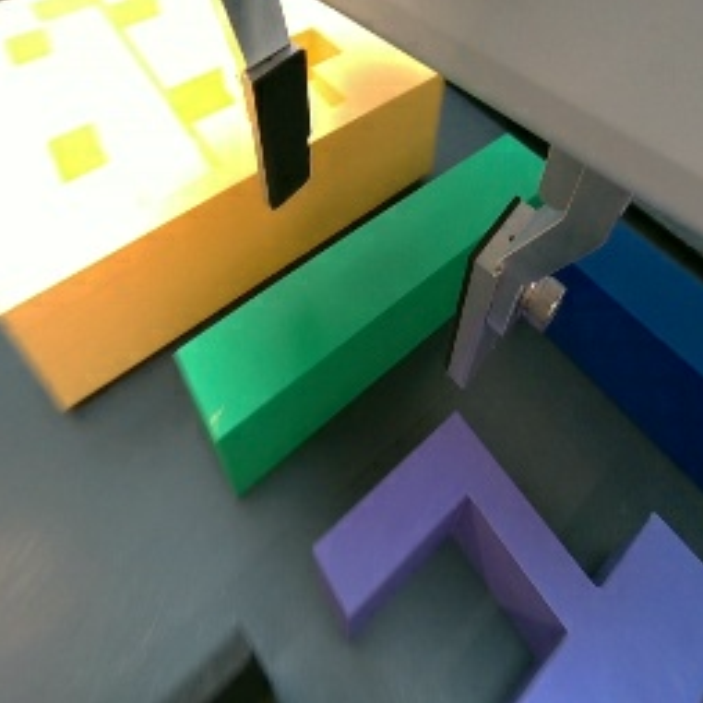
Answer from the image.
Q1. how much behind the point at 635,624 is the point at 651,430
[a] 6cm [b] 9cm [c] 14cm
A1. a

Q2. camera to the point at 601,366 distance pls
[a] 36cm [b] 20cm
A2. b

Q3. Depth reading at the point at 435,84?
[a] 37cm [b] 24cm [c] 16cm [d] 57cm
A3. b

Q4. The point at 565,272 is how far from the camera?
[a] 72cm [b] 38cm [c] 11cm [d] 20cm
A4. d

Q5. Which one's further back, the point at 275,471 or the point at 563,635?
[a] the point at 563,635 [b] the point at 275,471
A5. b

